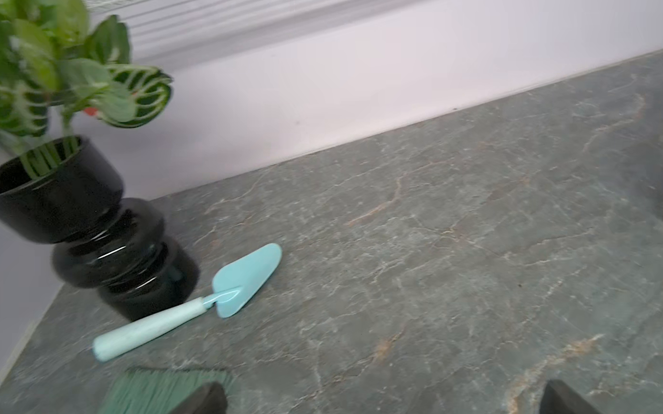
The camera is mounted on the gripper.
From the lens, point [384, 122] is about 594 millimetres away.
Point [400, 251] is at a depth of 363 millimetres.
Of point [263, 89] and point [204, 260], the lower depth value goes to point [204, 260].
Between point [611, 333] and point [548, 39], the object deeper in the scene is point [548, 39].
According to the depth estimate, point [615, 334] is 233 millimetres from the camera.
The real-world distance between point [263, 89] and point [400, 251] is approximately 352 millimetres.
